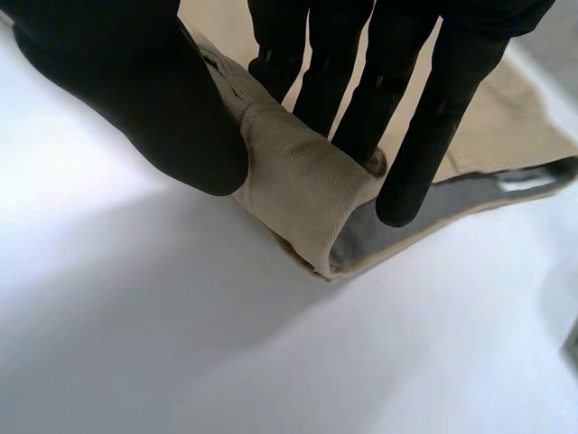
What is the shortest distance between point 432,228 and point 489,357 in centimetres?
7.7

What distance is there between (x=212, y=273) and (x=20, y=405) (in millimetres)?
73

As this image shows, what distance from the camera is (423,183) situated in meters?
0.12

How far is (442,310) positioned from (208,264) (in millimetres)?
129

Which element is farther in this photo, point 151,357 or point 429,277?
point 429,277

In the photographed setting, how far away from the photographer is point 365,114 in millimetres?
135

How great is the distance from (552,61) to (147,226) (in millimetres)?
646

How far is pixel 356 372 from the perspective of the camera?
0.15 metres

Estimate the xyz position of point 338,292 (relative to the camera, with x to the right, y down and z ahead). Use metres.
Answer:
(0.025, 0.037, 0.169)

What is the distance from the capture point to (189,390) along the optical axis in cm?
12.4

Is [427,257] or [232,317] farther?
[427,257]

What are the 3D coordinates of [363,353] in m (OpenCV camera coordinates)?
(0.035, 0.063, 0.159)

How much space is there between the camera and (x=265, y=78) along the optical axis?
0.459 feet

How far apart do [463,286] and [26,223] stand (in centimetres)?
21.8

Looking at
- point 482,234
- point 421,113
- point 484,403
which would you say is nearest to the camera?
point 421,113

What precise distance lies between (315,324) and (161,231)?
0.08 metres

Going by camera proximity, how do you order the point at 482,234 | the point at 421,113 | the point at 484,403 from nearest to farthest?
the point at 421,113
the point at 484,403
the point at 482,234

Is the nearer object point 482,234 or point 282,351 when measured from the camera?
point 282,351

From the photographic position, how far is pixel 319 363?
14.9cm

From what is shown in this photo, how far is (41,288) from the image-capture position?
122mm

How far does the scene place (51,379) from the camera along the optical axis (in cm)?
11.2

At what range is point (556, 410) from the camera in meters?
0.19

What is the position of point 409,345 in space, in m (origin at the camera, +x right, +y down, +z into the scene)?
(0.060, 0.064, 0.172)
